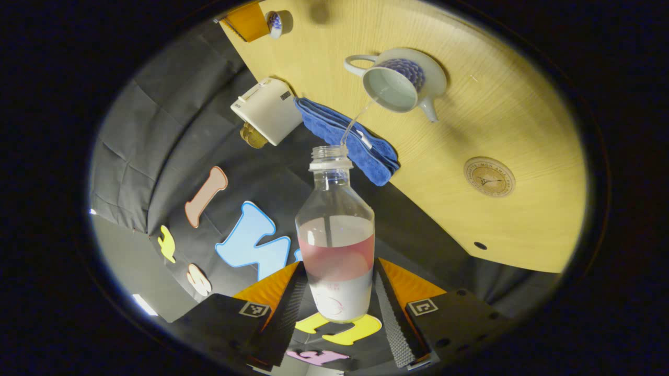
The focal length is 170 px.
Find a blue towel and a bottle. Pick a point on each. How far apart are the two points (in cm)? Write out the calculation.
Blue towel: pixel (372, 154), depth ~ 41.9 cm
Bottle: pixel (335, 215), depth ~ 10.3 cm
Gap across the image ~ 15.6 cm
Depth gap = 41.9 - 10.3 = 31.6 cm
Straight-line distance = sqrt(gap across the image**2 + depth gap**2) = sqrt(15.6**2 + 31.6**2) = 35.2 cm
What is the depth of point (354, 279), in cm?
10.7
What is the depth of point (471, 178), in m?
0.24
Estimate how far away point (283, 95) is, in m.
0.38
